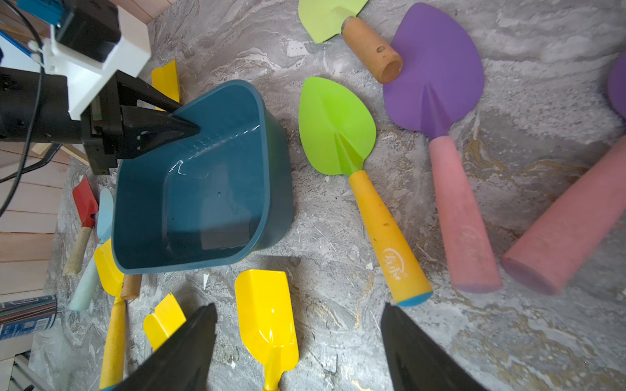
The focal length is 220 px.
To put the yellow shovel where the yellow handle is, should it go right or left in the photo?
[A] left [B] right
[B] right
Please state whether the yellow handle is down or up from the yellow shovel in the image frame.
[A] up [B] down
[A] up
